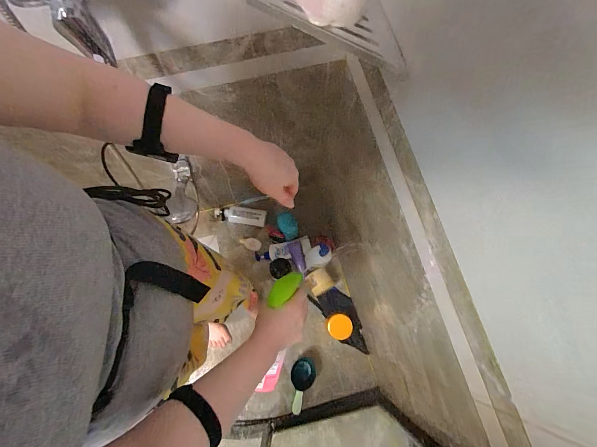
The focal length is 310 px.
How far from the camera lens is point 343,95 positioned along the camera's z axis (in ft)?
2.854

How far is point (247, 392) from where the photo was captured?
433 mm

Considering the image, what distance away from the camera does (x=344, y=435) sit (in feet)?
3.802

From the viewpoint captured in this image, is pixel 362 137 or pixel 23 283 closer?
pixel 23 283

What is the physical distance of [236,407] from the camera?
0.411 m

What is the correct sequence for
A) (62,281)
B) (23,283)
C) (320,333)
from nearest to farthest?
(23,283) → (62,281) → (320,333)

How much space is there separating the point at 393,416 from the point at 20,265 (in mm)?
1221

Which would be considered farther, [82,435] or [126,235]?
[126,235]

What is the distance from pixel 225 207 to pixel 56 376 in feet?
4.306

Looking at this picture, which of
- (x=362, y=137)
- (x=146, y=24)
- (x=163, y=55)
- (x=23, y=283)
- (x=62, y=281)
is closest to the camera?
(x=23, y=283)

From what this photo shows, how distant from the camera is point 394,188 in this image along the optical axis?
0.699 m

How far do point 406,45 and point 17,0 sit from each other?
577mm

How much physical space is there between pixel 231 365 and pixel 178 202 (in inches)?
24.49

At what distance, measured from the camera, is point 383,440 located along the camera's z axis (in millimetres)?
1082

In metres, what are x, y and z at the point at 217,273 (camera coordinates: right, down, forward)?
(-0.183, 0.114, 0.695)

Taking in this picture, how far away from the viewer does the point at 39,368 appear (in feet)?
0.667

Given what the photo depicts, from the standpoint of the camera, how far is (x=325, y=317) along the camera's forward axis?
1396mm

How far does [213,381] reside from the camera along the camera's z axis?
16.20 inches

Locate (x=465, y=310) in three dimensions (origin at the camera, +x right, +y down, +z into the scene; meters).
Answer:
(0.286, 0.150, 0.545)

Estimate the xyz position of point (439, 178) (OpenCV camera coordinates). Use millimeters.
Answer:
(247, -78, 558)

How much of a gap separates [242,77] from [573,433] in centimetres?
86.1

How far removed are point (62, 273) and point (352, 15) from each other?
0.578 metres

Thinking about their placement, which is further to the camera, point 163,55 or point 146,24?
point 163,55
